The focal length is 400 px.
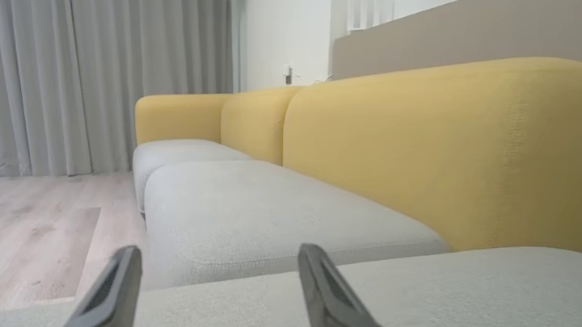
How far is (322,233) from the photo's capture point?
2.493ft

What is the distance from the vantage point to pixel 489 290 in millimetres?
475

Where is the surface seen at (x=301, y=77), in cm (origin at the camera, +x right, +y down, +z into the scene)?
(4.6, -47.7, 238.0)

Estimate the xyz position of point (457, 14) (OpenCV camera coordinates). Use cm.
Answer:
(48.0, -43.4, 133.7)

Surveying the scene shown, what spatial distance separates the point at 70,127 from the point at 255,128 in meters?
2.12

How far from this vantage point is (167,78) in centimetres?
358.9

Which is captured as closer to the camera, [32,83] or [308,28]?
[308,28]

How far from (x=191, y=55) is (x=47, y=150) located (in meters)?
1.55

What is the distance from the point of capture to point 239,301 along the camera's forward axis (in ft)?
1.36

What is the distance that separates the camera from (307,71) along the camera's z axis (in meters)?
2.30

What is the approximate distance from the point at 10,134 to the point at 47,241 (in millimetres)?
2097

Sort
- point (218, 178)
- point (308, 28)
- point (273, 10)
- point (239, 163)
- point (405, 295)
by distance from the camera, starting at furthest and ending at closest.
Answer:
point (273, 10) > point (308, 28) > point (239, 163) > point (218, 178) > point (405, 295)

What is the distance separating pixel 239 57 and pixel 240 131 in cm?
143.3

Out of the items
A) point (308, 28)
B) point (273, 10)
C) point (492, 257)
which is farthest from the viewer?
point (273, 10)

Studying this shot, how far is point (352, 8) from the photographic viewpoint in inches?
80.13

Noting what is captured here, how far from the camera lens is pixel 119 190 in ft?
8.75

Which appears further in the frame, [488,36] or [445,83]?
[488,36]

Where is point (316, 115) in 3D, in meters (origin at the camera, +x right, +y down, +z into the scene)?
(0.086, -0.168, 1.515)

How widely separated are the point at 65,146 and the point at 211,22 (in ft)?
5.62

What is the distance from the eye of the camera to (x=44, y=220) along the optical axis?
193.6 centimetres

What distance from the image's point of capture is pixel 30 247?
1.54 metres

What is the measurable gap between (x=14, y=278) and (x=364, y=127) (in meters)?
1.30

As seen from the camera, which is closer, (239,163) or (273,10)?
(239,163)
